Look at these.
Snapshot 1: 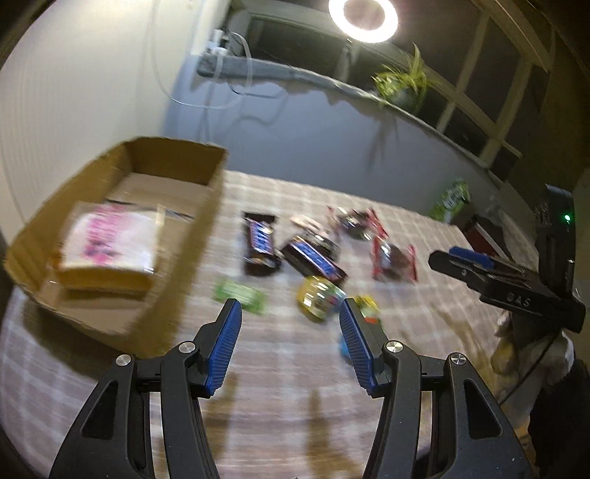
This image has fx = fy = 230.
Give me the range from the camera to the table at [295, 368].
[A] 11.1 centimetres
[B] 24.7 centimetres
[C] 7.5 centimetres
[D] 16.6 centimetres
D
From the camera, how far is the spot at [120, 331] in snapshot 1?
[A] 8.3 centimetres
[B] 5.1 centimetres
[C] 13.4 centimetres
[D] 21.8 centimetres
C
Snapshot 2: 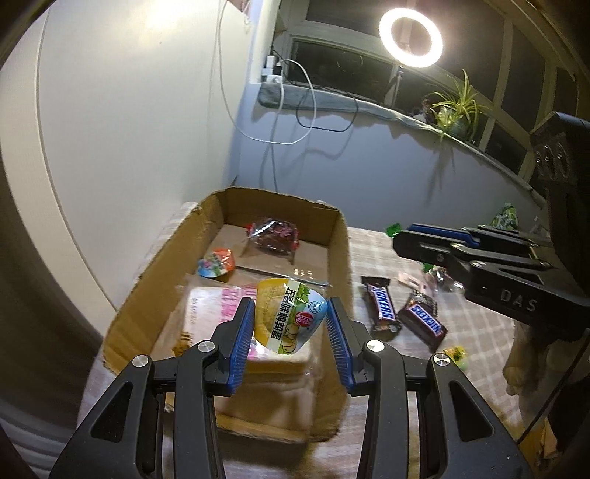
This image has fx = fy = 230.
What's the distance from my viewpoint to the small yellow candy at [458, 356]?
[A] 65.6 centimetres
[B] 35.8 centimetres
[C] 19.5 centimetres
C
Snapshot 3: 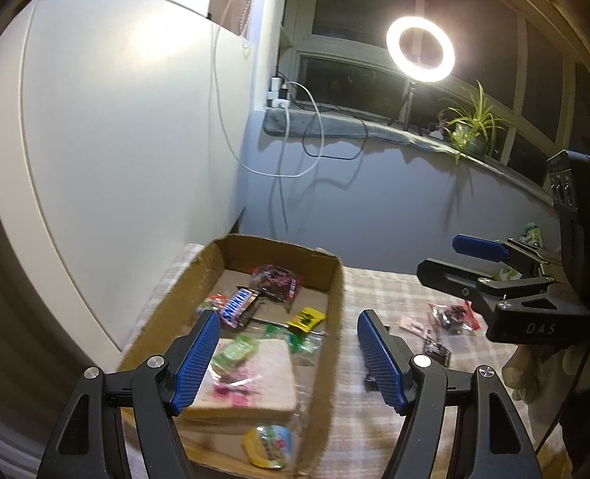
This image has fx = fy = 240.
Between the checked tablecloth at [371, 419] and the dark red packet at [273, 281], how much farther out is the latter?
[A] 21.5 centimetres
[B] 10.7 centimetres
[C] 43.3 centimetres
B
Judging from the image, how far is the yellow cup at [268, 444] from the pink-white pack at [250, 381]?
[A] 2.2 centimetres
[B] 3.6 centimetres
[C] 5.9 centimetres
C
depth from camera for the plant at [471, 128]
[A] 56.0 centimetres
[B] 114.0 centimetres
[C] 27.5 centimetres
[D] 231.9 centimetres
A
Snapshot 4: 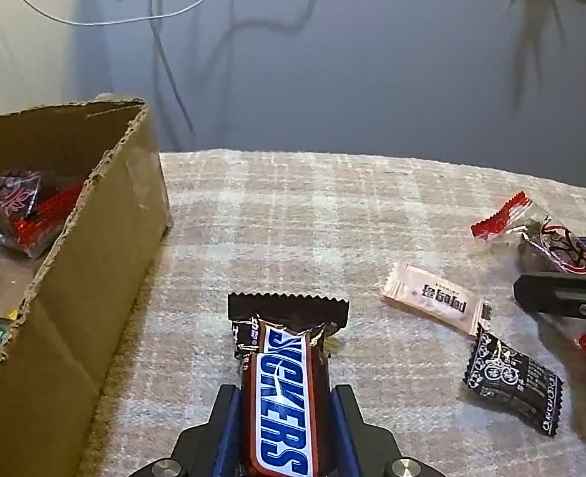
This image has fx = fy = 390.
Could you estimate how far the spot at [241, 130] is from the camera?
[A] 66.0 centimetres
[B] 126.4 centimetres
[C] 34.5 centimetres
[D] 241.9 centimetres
A
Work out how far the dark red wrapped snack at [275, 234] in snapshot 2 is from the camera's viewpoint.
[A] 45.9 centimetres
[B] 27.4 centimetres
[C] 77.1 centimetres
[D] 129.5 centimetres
B
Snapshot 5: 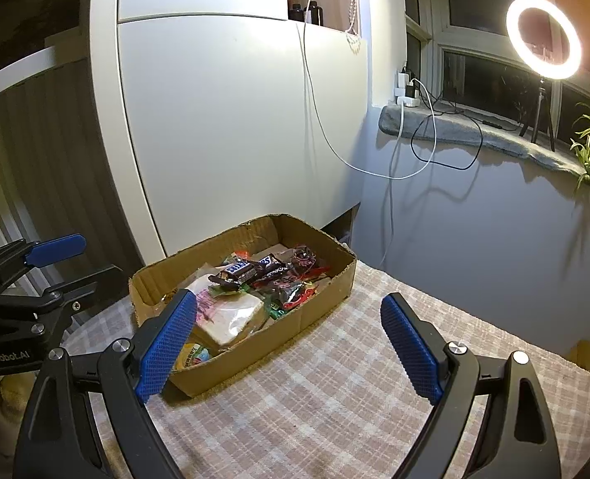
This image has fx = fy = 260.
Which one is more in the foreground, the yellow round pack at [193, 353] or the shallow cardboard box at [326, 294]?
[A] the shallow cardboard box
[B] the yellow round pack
B
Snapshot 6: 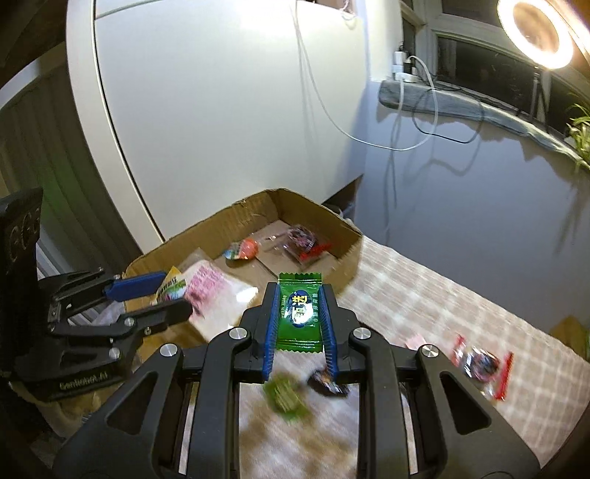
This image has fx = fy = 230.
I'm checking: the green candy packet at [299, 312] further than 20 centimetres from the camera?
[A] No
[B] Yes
A
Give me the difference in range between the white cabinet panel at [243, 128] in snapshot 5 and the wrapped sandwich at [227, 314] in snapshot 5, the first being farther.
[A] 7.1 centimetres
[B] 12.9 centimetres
B
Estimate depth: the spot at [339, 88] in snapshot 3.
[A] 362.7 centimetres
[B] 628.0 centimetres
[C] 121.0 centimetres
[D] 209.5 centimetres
C
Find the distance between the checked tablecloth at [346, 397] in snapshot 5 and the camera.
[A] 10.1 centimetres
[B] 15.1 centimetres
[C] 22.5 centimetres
C
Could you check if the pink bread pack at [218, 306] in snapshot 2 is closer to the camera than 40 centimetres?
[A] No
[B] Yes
B
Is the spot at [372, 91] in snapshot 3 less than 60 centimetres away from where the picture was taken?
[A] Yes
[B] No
B
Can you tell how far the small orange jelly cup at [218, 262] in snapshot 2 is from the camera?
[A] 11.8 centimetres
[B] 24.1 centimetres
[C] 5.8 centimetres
B
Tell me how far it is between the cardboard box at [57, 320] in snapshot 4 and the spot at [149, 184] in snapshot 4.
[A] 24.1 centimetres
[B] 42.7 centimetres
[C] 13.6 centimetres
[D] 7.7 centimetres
D
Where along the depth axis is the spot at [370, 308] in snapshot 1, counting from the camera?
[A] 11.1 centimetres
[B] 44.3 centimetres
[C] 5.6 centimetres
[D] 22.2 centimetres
D
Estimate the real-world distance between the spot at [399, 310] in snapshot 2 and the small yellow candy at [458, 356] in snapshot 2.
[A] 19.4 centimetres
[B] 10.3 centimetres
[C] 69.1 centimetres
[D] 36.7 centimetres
B
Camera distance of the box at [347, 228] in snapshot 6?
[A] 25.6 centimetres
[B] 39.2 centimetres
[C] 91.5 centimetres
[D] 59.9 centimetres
A
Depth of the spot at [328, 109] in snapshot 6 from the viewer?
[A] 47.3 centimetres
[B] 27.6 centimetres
A
